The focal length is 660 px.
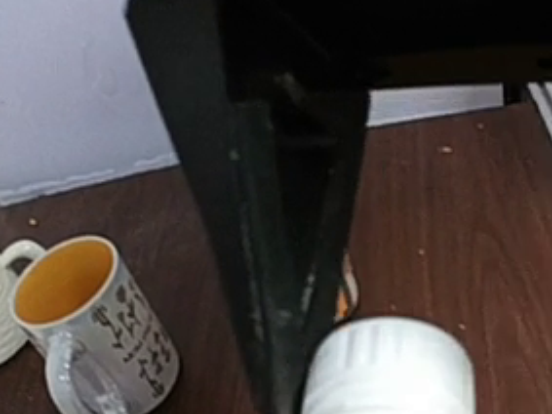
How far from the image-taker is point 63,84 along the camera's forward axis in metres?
0.774

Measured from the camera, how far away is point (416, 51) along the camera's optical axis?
13.6cm

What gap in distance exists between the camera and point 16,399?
0.533m

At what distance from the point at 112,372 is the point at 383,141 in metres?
0.374

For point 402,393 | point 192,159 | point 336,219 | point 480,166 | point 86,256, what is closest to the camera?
point 402,393

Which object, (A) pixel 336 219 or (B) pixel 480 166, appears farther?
(B) pixel 480 166

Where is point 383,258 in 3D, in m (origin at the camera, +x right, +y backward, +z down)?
(0.089, -0.541, 0.043)

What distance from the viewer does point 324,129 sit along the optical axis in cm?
14.2

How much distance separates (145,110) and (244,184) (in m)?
0.703

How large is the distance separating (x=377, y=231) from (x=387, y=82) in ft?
1.420

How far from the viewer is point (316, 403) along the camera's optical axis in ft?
0.317

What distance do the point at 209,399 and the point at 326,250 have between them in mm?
368

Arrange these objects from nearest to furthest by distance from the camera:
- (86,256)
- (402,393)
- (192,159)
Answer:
(402,393), (192,159), (86,256)

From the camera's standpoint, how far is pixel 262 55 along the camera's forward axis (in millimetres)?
119

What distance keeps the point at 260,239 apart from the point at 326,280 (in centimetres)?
2.6

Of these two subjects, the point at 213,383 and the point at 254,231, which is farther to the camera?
the point at 213,383

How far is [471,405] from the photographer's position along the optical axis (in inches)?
3.78

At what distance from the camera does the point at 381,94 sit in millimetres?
736

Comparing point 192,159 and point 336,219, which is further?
point 336,219

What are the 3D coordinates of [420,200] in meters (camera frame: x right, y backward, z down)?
(0.130, -0.586, -0.007)

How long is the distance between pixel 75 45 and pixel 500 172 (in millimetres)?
497

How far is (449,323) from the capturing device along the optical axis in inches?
18.39

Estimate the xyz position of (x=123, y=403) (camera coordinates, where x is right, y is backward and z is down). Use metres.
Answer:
(-0.113, -0.455, 0.139)
